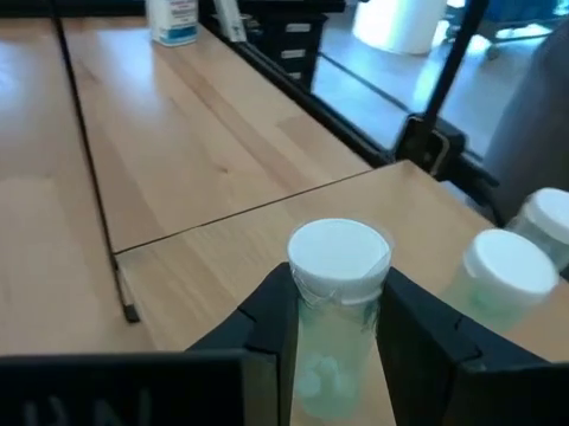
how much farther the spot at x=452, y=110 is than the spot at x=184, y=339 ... 2295mm
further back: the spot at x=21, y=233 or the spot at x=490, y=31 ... The spot at x=490, y=31
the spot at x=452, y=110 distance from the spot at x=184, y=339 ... 2661mm
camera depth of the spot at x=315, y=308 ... 94mm
